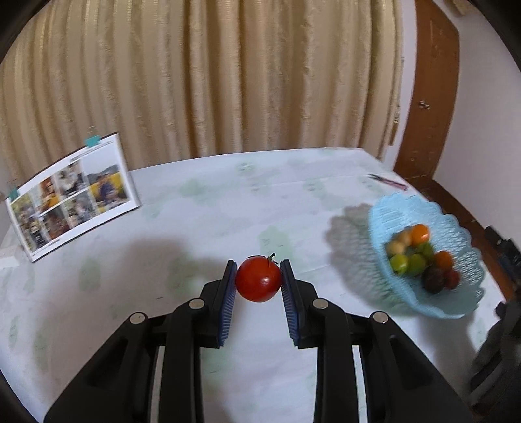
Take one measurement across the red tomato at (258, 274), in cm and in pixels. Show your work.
True size ≈ 2.7 cm
Opposite edges: (258, 255), (258, 302)
Apparent size = 302 − 255 = 47 px
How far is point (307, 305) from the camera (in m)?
0.078
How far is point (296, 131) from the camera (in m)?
0.805
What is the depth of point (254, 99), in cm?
66.4
